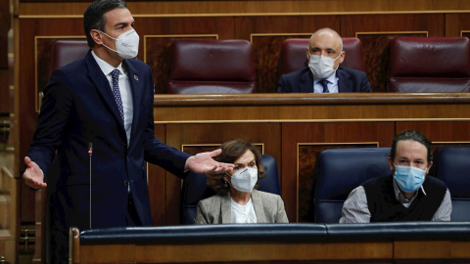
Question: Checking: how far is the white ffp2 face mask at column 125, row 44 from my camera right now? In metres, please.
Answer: around 4.56 meters

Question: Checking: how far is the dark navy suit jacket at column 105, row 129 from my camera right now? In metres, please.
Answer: around 4.46 meters

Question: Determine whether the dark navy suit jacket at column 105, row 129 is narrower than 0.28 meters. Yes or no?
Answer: no

